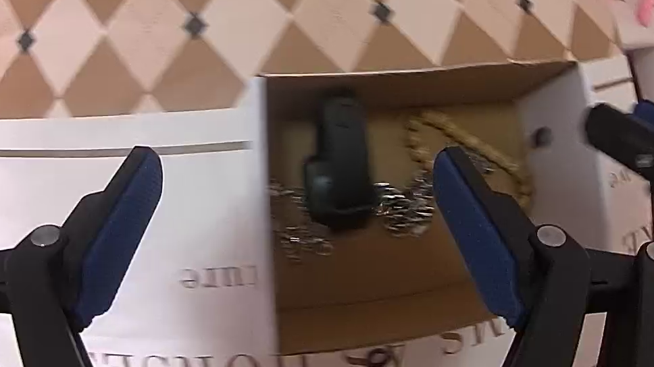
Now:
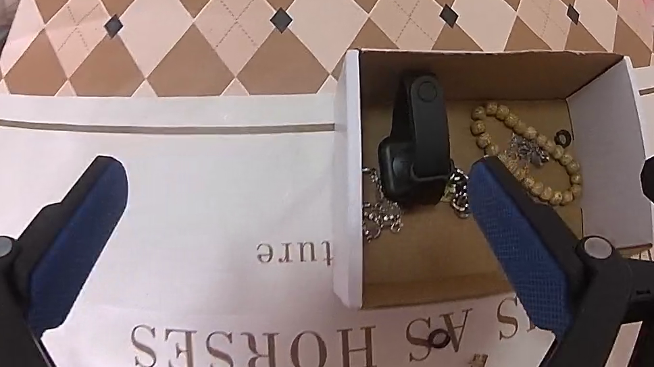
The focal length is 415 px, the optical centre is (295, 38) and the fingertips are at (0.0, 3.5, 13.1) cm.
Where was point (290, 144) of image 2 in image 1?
[207, 163]
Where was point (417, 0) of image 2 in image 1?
out of view
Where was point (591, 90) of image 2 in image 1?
[540, 95]
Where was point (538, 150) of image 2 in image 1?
[482, 160]
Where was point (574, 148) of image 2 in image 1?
[523, 156]
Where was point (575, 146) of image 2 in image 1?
[524, 153]
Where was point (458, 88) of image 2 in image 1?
[389, 96]
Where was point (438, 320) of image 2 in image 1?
[374, 342]
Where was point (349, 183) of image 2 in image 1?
[263, 212]
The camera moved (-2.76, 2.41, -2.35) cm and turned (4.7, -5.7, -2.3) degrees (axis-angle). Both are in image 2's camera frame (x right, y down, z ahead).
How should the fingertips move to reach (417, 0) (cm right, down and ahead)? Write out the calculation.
Match in image 1: out of view, so can't triangulate
Depth ≈ 29.4 cm
Right of the camera ≈ 8.9 cm
Down from the camera ≈ -2.8 cm
From the fingertips = (right, down, depth) - fingertips = (8.9, -2.8, 29.4) - (0.0, 3.5, 13.1) = (8.9, -6.3, 16.3) cm
Would closing now pinch that exact spot? no
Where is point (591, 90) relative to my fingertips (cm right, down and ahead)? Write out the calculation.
Match in image 1: (540, 95)
Lens distortion: significant, but it mostly cancels in the depth
Without the rotation = (540, 95) rotated by (-4.7, 5.7, 2.3) degrees = (601, 147)
Disparity in y = 147 - 90 = 57 px
Pixels from centre = 147 - 38 = 109 px
Depth = (focal length * move down - pixels from centre * move ahead) / disparity = (415 * 2.41 - 109 * (-2.35)) / 57 = (1000.15 - (-256.15)) / 57 = 1256.3 / 57 = 22.0 cm
Right of the camera ≈ 19.4 cm
Down from the camera ≈ 3.4 cm
From the fingertips = (right, down, depth) - fingertips = (19.4, 3.4, 22.0) - (0.0, 3.5, 13.1) = (19.4, -0.1, 8.9) cm
Would closing now pinch that exact spot? no
